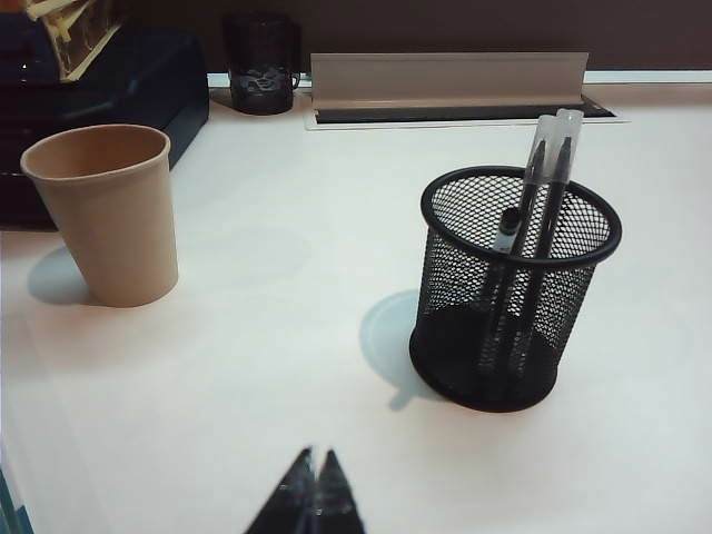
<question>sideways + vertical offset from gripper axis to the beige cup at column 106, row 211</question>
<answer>The alignment correction needed for the beige cup at column 106, row 211 in the end effector's frame is 13.1cm to the left and 2.6cm down.</answer>
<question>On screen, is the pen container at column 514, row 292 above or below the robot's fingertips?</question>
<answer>In the picture, the pen container at column 514, row 292 is above the robot's fingertips.</answer>
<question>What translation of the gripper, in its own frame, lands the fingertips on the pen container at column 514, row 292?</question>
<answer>You'd move 7.2cm to the right, 3.5cm down and 12.1cm forward.</answer>
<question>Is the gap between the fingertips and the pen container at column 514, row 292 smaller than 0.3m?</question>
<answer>yes</answer>
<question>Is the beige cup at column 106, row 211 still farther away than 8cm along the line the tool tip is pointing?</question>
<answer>yes</answer>
